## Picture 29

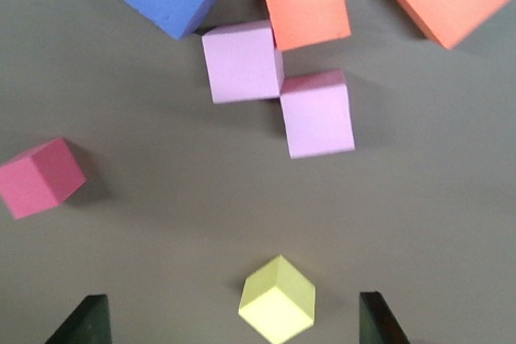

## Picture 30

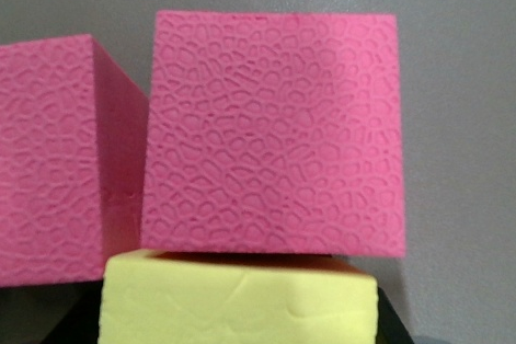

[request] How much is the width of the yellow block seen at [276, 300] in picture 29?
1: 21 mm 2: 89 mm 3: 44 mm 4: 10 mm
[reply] 2: 89 mm
